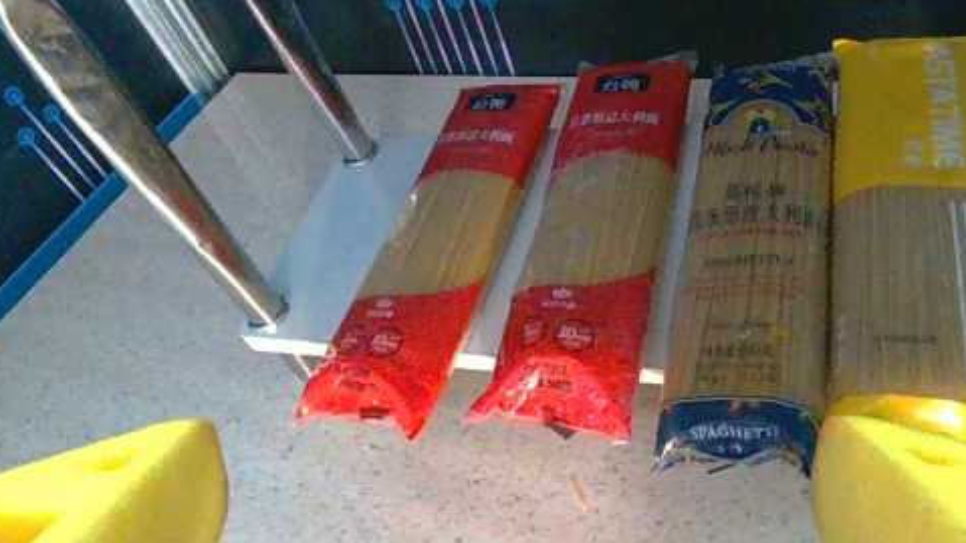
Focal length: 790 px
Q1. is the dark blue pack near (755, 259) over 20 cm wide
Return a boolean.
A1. false

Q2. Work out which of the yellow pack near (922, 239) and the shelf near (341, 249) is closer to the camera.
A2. yellow pack

